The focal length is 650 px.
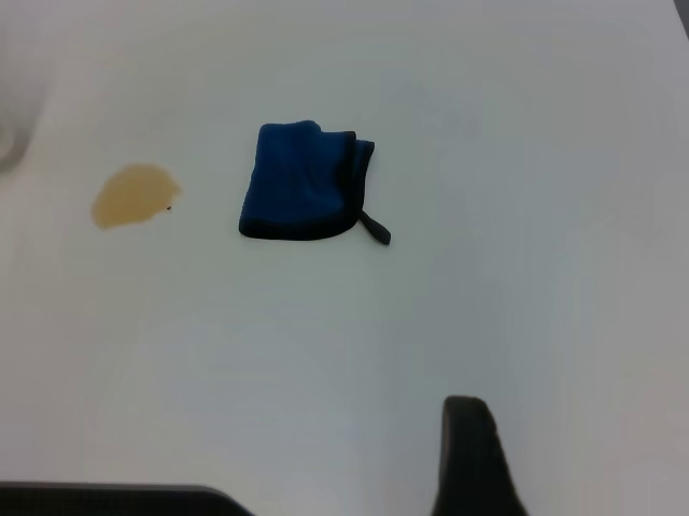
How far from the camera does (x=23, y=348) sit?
52.4 centimetres

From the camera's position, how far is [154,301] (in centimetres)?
54.1

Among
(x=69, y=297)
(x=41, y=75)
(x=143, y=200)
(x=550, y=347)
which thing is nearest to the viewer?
(x=550, y=347)

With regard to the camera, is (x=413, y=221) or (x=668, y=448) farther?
(x=413, y=221)

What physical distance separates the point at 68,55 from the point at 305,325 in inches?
16.47

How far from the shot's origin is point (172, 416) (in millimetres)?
489

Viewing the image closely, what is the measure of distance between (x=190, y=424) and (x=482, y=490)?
42.2 cm

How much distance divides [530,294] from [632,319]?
78 millimetres

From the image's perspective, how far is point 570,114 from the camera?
2.063ft

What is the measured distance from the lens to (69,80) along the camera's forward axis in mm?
684

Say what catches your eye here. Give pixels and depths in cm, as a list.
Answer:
- rag (305, 181): 58.8 cm
- stain (134, 195): 60.1 cm

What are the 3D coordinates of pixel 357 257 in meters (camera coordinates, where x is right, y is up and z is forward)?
(0.016, 0.005, 0.555)

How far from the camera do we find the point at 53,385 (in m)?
0.507

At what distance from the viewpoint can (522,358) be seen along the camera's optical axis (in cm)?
50.1

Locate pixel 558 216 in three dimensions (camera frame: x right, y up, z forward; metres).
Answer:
(0.189, 0.041, 0.568)

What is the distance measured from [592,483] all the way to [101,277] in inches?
16.19

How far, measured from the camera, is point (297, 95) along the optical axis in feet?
2.163

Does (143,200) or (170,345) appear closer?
(170,345)
